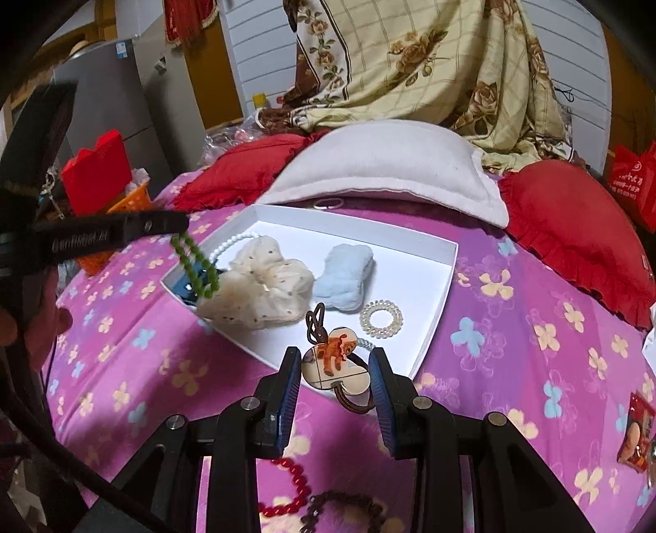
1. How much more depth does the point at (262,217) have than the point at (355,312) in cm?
16.5 cm
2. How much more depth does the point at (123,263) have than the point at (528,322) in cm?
23.5 cm
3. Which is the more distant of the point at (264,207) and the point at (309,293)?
the point at (264,207)
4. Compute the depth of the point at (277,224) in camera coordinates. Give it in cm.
40.9 cm
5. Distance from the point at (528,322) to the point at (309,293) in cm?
24.3 cm
